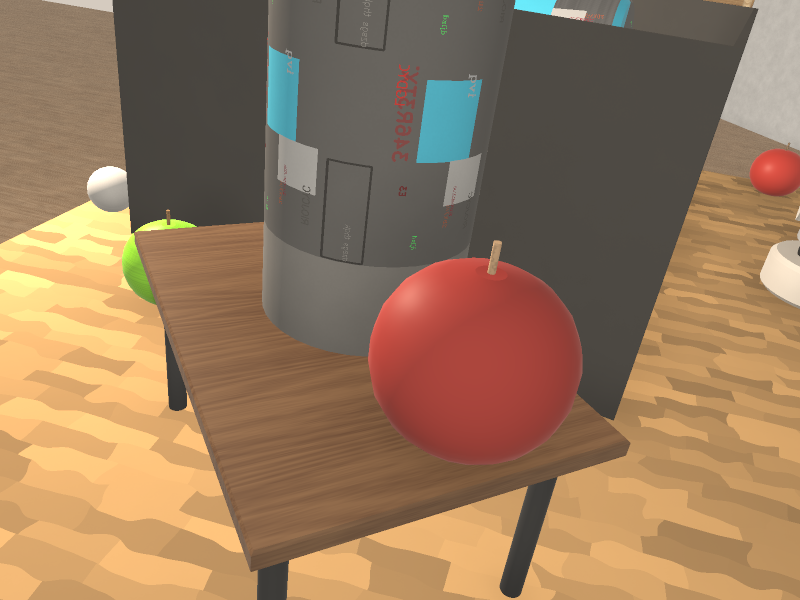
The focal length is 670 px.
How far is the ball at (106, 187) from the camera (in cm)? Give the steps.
Physical size ≈ 3.7 cm
Edges: (105, 167), (109, 211)
Size in the image = √((109 − 105)² + (211 − 167)²) = 44 px
Depth = focal length × physical size ÷ size in the image = 670 × 3.7 ÷ 44 = 56.3 cm
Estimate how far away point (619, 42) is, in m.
0.330
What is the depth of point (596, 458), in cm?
23.3
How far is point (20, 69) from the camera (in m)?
3.562
